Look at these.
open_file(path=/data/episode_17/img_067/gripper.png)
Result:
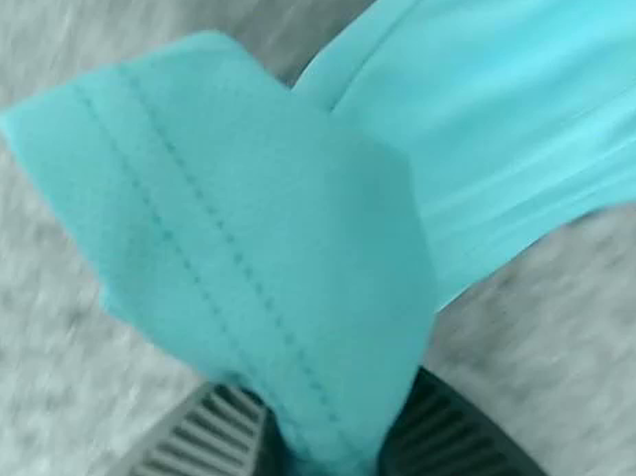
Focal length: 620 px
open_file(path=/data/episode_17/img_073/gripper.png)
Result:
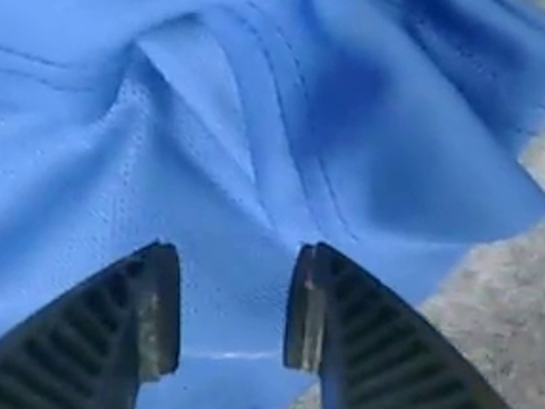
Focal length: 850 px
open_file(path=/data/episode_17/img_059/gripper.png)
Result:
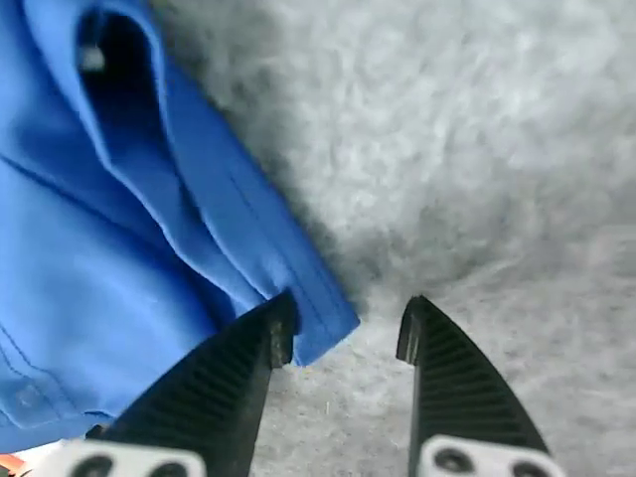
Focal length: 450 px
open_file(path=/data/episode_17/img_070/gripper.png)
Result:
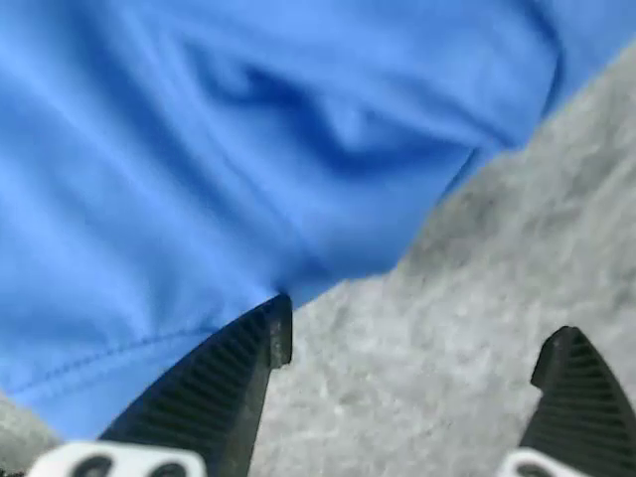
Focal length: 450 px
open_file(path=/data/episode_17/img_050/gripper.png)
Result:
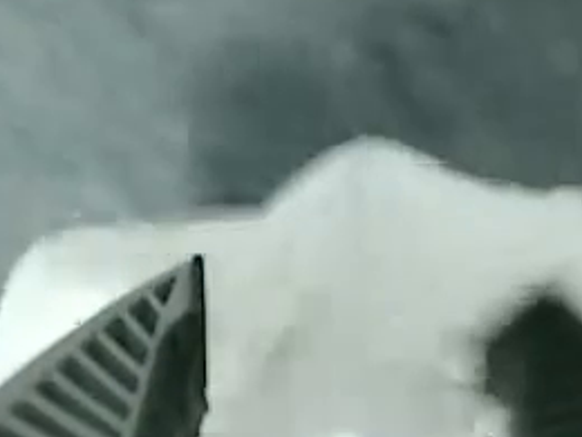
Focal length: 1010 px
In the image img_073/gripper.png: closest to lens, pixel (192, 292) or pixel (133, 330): pixel (133, 330)
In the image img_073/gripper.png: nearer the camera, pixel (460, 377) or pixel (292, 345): pixel (460, 377)
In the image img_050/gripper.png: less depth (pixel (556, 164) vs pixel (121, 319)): pixel (121, 319)
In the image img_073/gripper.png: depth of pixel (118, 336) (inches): 4.3
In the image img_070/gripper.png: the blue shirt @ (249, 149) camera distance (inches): 4.7
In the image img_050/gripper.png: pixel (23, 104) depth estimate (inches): 7.7
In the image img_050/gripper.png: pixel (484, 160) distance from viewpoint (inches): 7.3
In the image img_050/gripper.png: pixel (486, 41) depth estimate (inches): 7.2
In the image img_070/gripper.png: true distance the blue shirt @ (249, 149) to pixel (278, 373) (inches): 3.5
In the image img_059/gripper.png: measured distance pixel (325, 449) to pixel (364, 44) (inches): 6.7
